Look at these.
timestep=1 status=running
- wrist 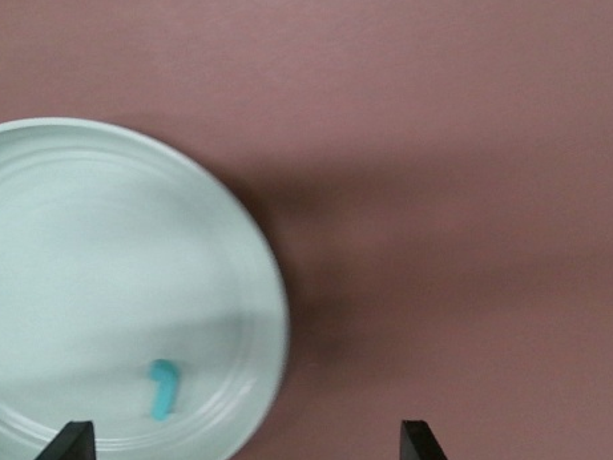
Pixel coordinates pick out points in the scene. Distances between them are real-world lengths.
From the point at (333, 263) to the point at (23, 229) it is 154 mm.
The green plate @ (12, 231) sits 245 mm from the camera.
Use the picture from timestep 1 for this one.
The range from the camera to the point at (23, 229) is 245 mm.
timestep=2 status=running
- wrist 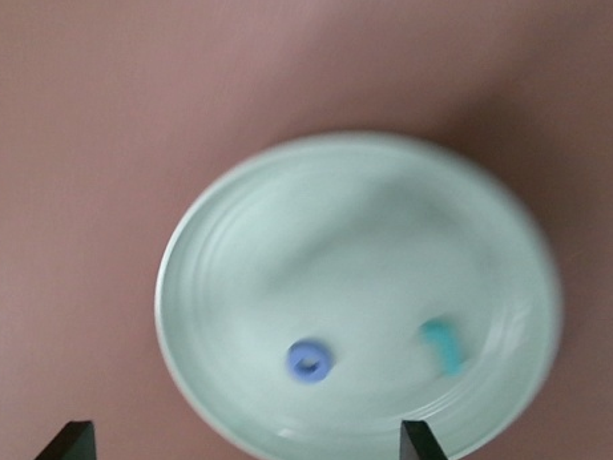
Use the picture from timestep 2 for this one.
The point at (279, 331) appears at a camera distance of 286 mm.
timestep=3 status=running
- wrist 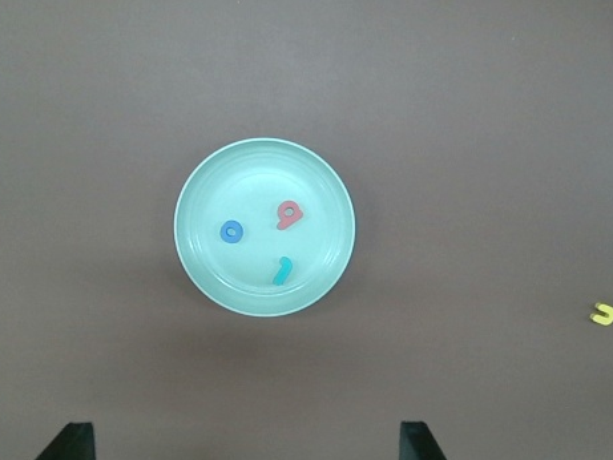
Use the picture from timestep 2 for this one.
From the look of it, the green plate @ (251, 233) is 264 mm from the camera.
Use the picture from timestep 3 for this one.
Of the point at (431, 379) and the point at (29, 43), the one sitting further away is the point at (431, 379).
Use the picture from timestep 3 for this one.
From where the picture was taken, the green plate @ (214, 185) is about 569 mm away.
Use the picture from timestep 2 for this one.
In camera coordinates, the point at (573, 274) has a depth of 264 mm.
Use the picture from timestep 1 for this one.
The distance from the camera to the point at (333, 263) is 265 mm.
